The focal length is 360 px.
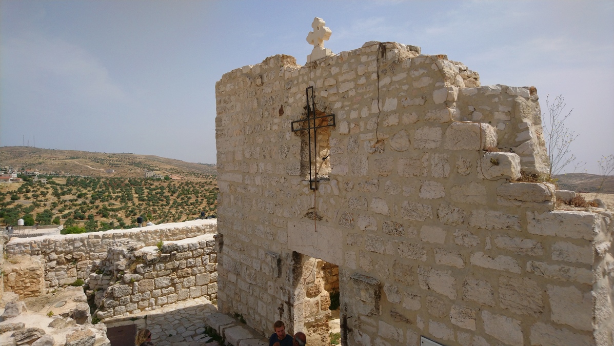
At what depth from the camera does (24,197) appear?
2675 centimetres

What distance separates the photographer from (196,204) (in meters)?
27.1

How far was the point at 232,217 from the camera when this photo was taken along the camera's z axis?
20.5ft

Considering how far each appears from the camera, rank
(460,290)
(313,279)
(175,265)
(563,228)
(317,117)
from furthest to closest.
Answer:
1. (175,265)
2. (313,279)
3. (317,117)
4. (460,290)
5. (563,228)

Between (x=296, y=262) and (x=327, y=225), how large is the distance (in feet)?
2.89

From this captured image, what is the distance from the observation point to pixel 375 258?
382 cm

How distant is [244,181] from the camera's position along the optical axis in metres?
5.98

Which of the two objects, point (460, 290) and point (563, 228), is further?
point (460, 290)

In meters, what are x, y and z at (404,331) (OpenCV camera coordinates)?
(0.96, 1.56, 3.52)

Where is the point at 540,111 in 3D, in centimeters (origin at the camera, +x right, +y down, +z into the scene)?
(202, -53, 310)

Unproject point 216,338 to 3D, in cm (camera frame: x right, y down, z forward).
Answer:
(-150, 276, 598)

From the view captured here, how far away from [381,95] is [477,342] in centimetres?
241

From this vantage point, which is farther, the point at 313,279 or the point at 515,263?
the point at 313,279

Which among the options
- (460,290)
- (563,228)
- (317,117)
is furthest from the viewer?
(317,117)

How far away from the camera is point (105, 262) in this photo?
813 centimetres

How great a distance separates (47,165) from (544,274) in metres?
59.1

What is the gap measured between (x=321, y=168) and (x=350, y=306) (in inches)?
70.8

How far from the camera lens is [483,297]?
2918 mm

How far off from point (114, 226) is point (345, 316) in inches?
776

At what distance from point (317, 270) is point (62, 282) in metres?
6.98

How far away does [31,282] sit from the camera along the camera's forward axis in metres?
7.36

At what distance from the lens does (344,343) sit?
13.7 feet

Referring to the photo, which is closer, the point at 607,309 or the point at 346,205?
the point at 607,309
